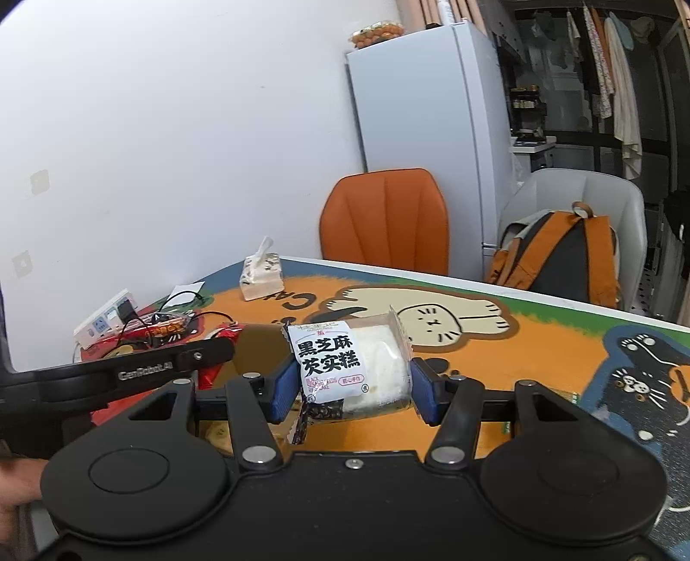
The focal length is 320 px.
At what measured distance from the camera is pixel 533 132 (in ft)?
7.701

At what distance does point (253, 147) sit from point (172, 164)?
0.913 ft

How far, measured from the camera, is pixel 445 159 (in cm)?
107.2

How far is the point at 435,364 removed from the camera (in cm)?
38.8

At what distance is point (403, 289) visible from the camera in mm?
591

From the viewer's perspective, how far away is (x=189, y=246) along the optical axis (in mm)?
839

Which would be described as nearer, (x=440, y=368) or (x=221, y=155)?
(x=440, y=368)

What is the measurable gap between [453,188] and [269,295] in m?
0.789

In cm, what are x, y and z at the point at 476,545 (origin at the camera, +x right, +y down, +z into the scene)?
(1.8, 3.9, 3.3)

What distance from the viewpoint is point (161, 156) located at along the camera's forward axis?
28.41 inches

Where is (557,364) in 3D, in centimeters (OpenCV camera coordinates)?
(25.2, 9.9, 33.2)

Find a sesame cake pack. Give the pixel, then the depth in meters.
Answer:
[349, 367], 0.127 meters

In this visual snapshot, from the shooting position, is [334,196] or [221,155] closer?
[221,155]

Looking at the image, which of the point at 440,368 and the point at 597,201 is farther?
the point at 597,201

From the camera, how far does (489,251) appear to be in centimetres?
112.1

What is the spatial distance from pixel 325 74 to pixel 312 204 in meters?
0.542

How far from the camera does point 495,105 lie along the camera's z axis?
1.011 m

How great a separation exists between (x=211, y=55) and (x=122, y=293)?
74.4 cm
